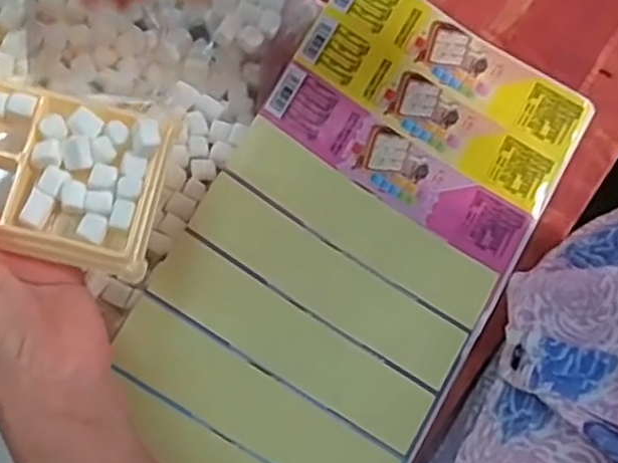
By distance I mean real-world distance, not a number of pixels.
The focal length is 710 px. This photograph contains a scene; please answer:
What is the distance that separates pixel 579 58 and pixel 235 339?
284 mm

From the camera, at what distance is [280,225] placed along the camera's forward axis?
0.396m

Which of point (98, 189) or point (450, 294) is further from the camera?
point (450, 294)

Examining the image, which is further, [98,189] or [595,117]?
[595,117]

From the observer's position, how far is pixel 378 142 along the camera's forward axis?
0.426 meters

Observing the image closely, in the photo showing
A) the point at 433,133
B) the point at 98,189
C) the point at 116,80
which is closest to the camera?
the point at 98,189

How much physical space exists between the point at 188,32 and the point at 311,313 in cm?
18.0

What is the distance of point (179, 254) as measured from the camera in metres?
0.369

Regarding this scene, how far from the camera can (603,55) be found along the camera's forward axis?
0.473m

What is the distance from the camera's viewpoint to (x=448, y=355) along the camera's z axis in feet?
1.352

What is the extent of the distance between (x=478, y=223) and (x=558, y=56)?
12.7 cm

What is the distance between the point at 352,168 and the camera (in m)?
0.417

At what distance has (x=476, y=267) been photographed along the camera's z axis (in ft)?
1.395

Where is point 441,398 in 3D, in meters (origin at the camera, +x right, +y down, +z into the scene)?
(0.072, 0.094, 0.410)

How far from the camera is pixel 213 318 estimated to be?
37.2cm

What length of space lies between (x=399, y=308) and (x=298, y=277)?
61 millimetres

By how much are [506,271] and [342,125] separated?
0.421ft

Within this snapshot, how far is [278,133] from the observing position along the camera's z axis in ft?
1.315

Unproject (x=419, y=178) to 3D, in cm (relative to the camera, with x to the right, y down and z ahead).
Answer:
(6.3, -3.2, 42.9)

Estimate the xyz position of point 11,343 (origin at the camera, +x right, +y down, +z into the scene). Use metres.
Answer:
(-0.116, 0.044, 0.262)

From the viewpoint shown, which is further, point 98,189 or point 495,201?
point 495,201

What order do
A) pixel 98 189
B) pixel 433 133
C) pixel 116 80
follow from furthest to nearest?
pixel 433 133
pixel 116 80
pixel 98 189

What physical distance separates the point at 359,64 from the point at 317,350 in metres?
0.170
